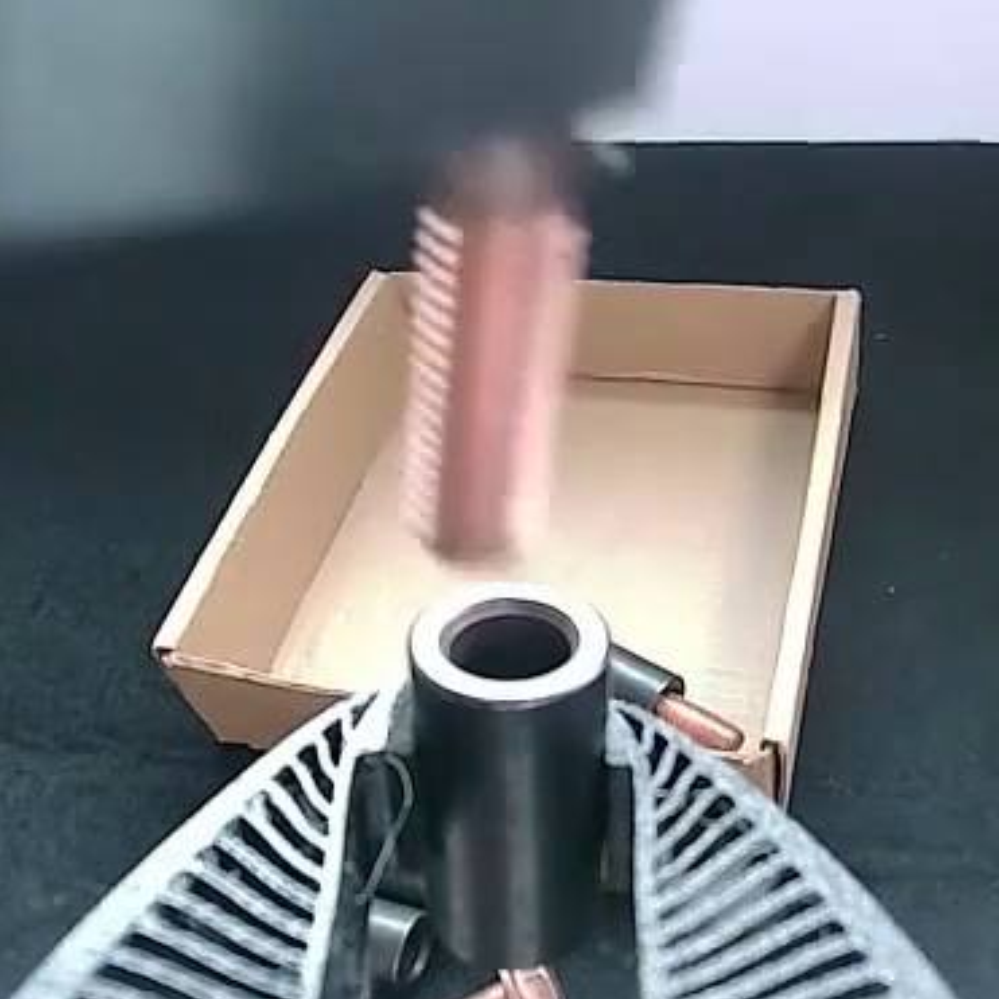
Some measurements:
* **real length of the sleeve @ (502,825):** 42 mm
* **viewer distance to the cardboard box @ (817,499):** 303 mm
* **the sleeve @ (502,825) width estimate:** 19 mm
